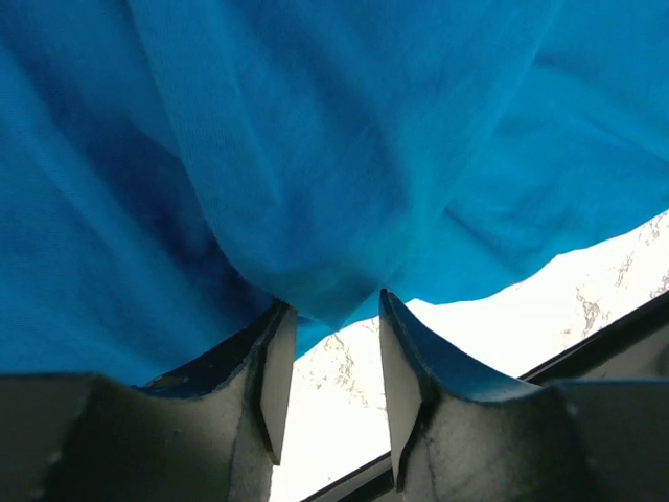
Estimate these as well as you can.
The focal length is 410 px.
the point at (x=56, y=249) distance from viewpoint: 12.5 cm
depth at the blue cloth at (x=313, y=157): 12.9 cm
